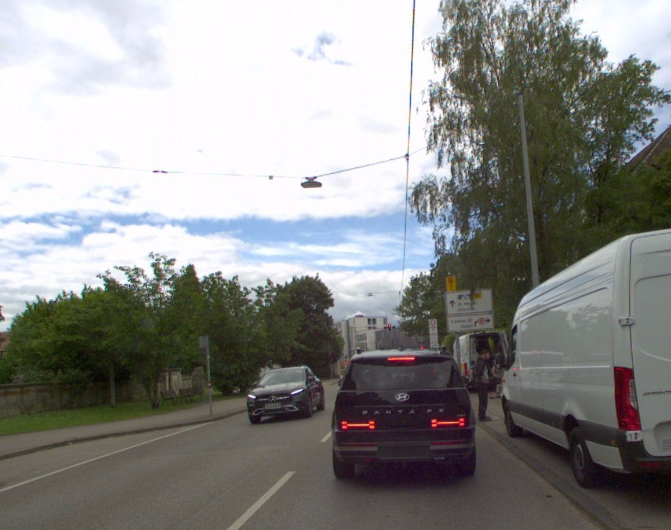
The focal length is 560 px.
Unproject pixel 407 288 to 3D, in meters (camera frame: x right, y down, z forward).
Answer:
(8.63, 2.68, 64.85)

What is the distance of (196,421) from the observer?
18.9 metres

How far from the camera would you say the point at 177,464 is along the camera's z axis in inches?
378

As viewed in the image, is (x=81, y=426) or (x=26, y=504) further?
(x=81, y=426)

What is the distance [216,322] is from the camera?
109ft

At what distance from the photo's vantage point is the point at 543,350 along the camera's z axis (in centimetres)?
736

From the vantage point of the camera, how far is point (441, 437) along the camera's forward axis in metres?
6.41

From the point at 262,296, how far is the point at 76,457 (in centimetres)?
2570

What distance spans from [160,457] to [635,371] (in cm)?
884

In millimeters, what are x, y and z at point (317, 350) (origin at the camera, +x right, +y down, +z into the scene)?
(-1735, 9131, 60648)

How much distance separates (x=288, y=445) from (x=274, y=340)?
87.9ft

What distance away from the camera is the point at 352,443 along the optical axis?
663 cm

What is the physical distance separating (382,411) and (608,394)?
2617 mm

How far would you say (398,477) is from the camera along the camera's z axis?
6480 mm

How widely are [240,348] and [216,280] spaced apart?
4233 millimetres

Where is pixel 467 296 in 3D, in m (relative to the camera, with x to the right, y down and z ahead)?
(5.74, 1.32, 23.72)

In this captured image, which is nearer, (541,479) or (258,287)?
(541,479)

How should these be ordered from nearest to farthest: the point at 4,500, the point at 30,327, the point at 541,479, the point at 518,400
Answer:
the point at 541,479 → the point at 4,500 → the point at 518,400 → the point at 30,327

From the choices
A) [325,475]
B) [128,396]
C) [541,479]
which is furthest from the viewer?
[128,396]

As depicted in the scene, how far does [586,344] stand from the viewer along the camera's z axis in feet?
18.5

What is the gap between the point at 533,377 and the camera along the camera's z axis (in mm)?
7933

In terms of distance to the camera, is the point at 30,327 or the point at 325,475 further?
the point at 30,327

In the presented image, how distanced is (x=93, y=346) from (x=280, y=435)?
16593 millimetres
